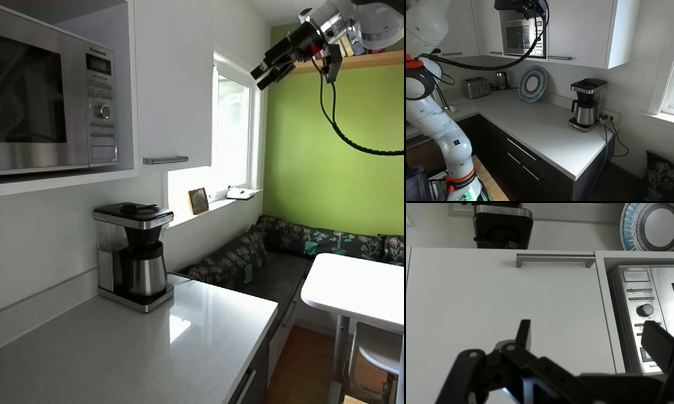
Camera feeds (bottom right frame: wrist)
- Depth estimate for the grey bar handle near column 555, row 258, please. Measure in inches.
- roughly 18.3 in
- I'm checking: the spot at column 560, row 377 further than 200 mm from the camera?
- no
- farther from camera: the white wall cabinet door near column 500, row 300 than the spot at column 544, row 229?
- no
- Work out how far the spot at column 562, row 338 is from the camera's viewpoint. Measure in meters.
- roughly 0.428 m
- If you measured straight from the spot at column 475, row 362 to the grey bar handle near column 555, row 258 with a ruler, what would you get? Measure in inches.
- roughly 15.4 in
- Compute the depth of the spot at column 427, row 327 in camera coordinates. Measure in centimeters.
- roughly 39.4 cm
